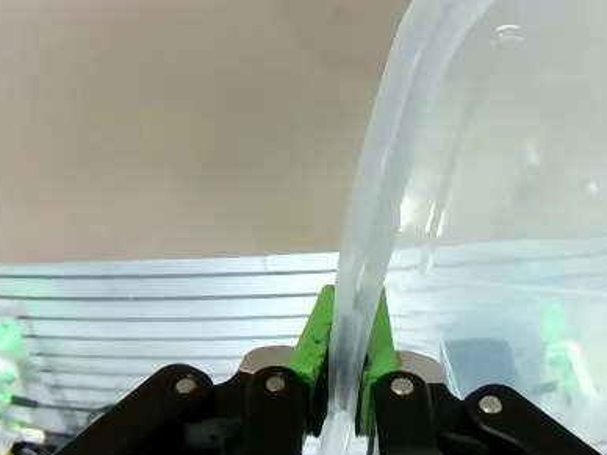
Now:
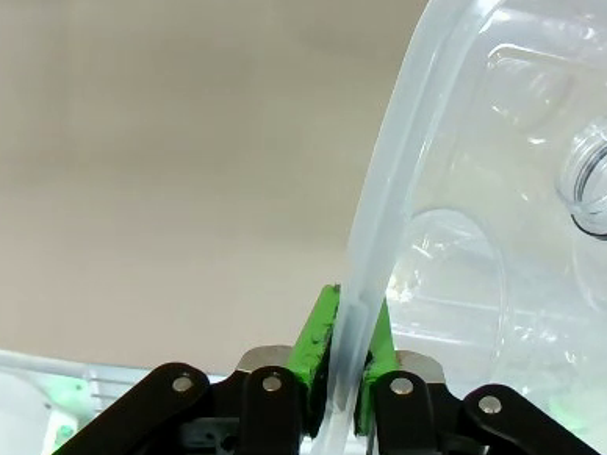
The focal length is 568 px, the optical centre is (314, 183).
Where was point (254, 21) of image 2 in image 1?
out of view
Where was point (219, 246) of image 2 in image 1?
[9, 102]
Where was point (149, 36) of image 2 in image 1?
out of view
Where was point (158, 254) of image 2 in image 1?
out of view
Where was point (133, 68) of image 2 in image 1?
out of view
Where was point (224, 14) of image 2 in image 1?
out of view
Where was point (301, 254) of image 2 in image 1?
[89, 97]
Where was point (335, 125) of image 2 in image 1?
out of view
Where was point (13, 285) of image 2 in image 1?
out of view
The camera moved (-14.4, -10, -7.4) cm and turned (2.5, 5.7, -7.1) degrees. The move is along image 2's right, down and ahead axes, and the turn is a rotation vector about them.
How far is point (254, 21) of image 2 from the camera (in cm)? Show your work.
Same point in image 1: out of view, so can't triangulate
Depth ≈ 29.5 cm
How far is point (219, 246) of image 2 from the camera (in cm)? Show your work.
Same point in image 1: (9, 102)
Lens distortion: too large to triangulate
Depth ≈ 36.0 cm
